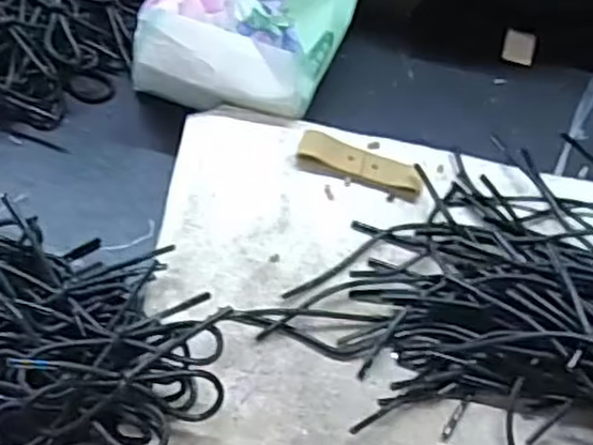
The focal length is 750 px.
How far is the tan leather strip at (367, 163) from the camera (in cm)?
35.5
